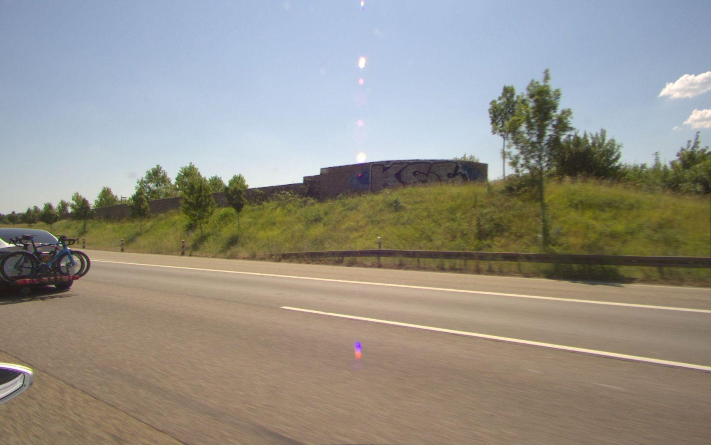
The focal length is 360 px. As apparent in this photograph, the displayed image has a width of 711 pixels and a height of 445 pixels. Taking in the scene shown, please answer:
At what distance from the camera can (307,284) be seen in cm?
1066

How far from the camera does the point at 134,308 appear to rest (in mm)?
7183

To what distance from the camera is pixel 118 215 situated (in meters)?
55.9

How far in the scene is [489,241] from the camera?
17164mm

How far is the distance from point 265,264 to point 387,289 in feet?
31.3

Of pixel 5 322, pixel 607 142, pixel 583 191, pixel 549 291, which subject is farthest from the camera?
pixel 607 142

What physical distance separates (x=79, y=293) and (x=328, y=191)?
2239 cm

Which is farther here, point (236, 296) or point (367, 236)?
point (367, 236)

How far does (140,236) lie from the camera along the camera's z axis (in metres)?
40.5

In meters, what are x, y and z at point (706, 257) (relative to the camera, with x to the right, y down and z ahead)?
(11.99, 0.94, 12.42)

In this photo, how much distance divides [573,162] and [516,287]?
57.8 feet

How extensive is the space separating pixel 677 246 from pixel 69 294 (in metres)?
19.4

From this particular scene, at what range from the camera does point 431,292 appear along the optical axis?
9.34 m

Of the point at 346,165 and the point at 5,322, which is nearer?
the point at 5,322

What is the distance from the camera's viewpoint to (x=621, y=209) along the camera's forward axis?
16440 mm

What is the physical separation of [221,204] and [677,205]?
37088mm

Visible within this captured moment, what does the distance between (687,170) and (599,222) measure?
1280 centimetres

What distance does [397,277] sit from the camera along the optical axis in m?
12.7

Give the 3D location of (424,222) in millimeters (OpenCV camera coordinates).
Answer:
(3832, -356, 20419)

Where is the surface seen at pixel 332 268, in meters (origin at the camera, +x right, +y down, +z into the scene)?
(-1.00, 1.64, 15.80)

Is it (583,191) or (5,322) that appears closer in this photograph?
(5,322)

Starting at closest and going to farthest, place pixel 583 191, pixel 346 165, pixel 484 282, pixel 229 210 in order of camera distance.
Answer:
pixel 484 282, pixel 583 191, pixel 346 165, pixel 229 210

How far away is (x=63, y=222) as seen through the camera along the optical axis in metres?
75.2
